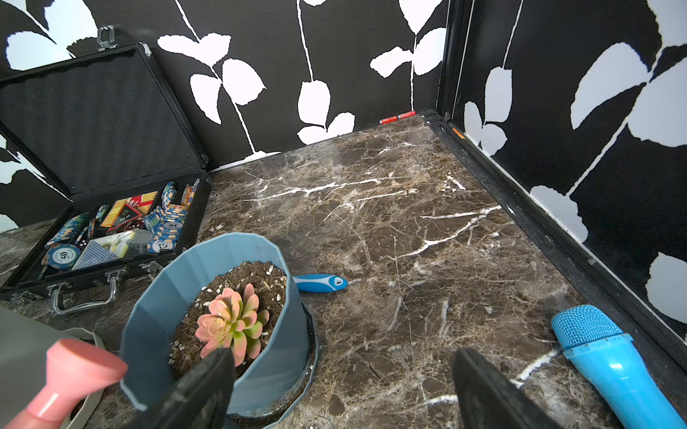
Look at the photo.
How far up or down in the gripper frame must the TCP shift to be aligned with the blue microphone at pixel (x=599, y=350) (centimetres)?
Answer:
9.0 down
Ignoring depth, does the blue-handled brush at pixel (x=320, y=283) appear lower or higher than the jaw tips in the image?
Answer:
Higher.
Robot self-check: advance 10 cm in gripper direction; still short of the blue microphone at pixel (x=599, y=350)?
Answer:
No.
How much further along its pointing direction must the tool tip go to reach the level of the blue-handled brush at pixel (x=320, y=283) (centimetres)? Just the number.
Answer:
18.5
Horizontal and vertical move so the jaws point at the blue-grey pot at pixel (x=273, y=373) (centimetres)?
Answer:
5.2 to the left and 9.2 down
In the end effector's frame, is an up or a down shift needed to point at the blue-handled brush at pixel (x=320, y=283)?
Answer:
down
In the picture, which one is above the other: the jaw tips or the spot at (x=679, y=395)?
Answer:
The jaw tips.
